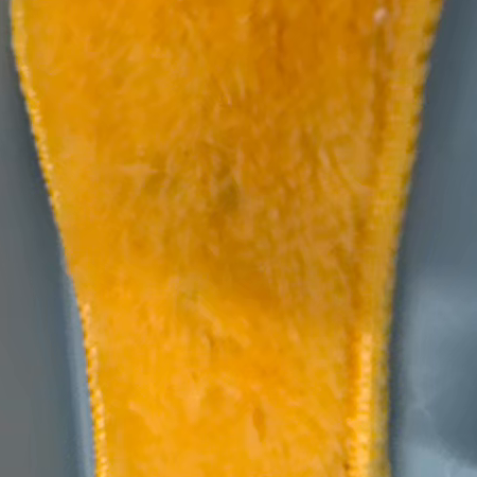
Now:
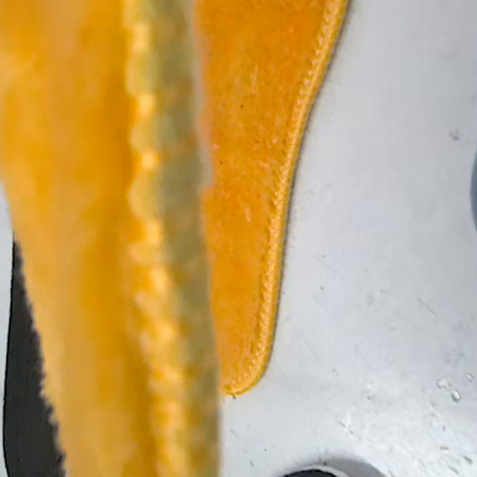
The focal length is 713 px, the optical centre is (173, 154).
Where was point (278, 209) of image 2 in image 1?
out of view
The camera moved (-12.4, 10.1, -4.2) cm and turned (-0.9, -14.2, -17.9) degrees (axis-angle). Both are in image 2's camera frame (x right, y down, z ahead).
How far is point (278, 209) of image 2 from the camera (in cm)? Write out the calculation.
Same point in image 1: out of view, so can't triangulate
Depth ≈ 28.7 cm
